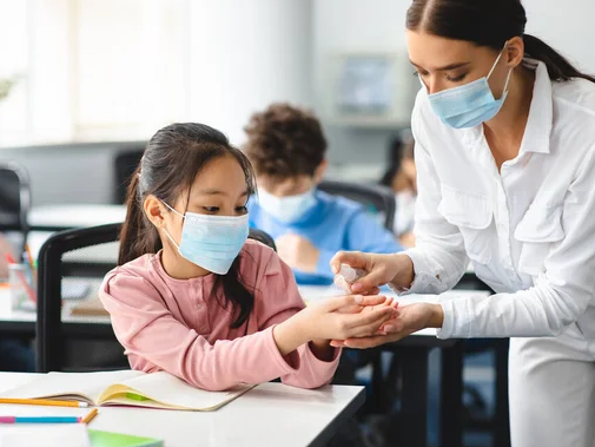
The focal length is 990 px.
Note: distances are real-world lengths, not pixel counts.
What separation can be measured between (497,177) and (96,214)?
2946 mm

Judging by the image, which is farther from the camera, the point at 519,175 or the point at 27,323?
the point at 27,323

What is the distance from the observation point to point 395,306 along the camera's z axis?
1.66m

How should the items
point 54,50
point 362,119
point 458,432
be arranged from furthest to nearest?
point 362,119 > point 54,50 > point 458,432

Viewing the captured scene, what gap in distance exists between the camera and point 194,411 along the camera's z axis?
4.86 ft

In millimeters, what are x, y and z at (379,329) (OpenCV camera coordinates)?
(136, 174, 1625)

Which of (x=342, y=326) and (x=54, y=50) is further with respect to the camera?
(x=54, y=50)

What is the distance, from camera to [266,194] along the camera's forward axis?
3.02m

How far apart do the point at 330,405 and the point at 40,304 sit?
781mm

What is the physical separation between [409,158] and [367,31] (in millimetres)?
3260

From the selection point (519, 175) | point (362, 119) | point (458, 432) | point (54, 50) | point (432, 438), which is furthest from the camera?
point (362, 119)

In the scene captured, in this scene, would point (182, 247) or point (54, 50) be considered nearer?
point (182, 247)

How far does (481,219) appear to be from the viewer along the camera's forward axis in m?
1.88

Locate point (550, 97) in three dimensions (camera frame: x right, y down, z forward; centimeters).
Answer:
(45, -22, 175)

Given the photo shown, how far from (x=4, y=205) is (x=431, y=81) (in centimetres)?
234

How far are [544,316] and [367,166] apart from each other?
6024 millimetres

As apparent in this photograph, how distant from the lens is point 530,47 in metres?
1.84

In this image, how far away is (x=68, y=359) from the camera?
2087 millimetres

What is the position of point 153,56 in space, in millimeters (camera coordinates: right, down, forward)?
(-1053, -1226, 7245)

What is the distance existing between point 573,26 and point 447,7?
346 centimetres

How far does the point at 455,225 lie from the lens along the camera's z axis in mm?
2018

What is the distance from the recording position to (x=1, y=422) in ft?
4.66

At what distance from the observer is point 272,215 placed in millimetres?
3039
